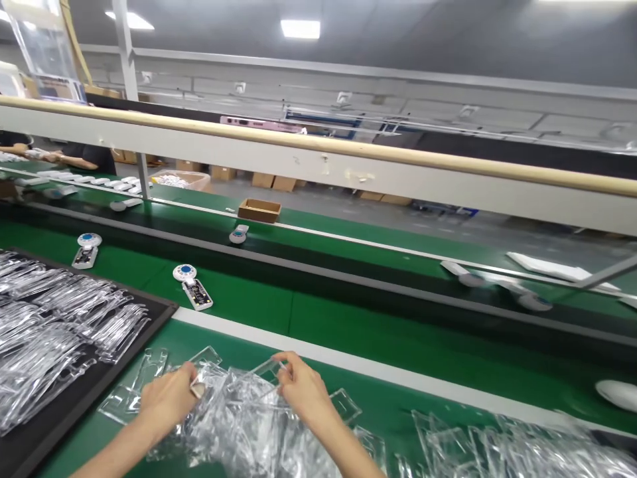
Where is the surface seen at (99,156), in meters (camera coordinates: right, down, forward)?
(-1.475, -0.789, 1.010)

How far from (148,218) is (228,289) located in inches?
32.54

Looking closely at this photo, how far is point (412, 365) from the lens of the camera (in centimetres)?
58.8

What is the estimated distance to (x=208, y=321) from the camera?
44.2cm

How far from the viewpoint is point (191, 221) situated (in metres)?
0.921

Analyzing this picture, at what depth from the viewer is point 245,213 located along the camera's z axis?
98.5cm

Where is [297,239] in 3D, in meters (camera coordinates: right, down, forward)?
(-0.093, 0.004, 1.001)

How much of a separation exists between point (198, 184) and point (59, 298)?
140.8 cm

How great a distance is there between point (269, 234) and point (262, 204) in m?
0.319

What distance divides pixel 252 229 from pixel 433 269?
0.823 metres

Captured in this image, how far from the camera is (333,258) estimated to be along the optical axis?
1030 mm

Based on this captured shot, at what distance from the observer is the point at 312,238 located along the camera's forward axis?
1.029 m

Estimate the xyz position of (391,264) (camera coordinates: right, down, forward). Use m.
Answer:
(0.298, 0.146, 1.103)

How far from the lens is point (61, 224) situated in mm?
578

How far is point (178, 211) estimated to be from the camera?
0.964m

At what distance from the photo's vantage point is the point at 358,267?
1.035 metres
